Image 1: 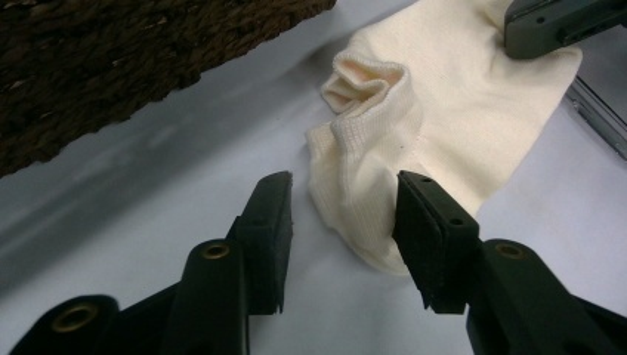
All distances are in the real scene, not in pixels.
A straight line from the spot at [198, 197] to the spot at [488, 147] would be 11 centimetres long.
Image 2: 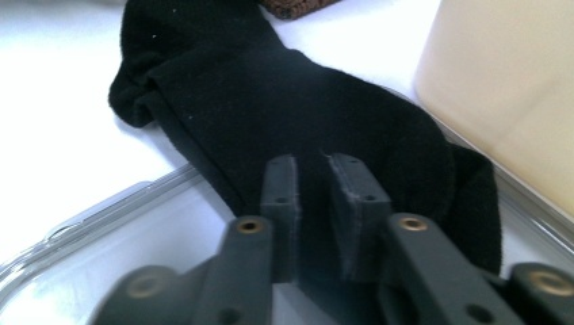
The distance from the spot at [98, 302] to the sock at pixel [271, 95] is 11 centimetres.
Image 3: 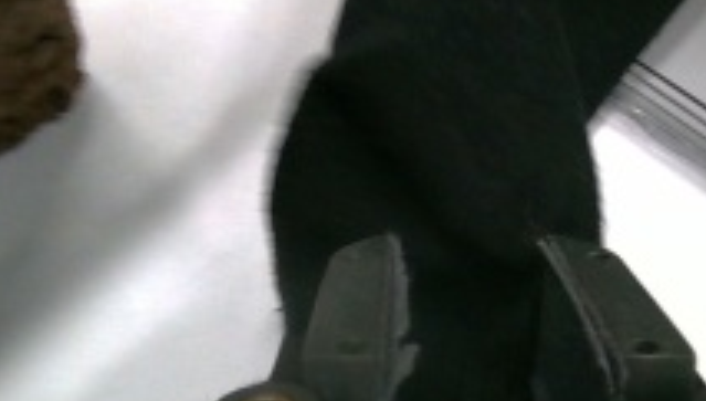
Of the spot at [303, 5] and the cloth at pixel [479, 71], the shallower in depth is the cloth at pixel [479, 71].
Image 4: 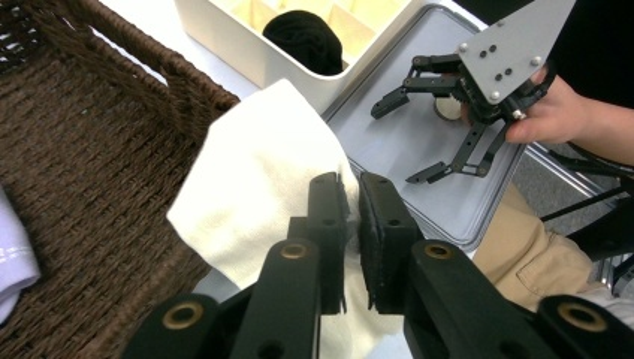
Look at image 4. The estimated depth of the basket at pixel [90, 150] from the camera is 27 centimetres.
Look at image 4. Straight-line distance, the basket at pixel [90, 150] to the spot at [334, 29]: 27 centimetres.
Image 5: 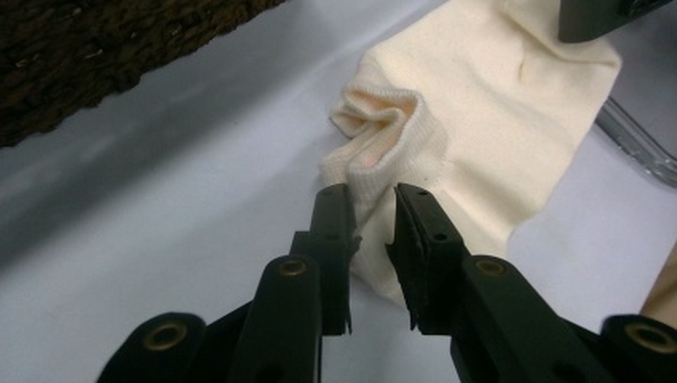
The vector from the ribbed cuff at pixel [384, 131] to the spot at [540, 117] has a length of 8 centimetres.
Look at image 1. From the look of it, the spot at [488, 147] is 12 centimetres from the camera.
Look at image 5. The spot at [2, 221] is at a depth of 10 centimetres.
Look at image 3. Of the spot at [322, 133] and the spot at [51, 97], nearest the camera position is the spot at [322, 133].
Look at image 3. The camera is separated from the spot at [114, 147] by 14 centimetres.
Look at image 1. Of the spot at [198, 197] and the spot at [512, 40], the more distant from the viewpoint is the spot at [512, 40].
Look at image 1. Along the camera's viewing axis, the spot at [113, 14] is 8 centimetres out.
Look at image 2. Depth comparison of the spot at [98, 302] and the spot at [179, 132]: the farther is the spot at [179, 132].
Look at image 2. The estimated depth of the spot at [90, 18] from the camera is 20 centimetres.
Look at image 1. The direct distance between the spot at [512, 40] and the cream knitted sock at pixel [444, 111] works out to 5 centimetres.
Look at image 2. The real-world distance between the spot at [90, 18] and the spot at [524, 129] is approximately 26 centimetres.
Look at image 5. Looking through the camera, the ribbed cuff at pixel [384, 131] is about 11 centimetres away.
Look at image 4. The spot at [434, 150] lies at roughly 36 centimetres from the camera.
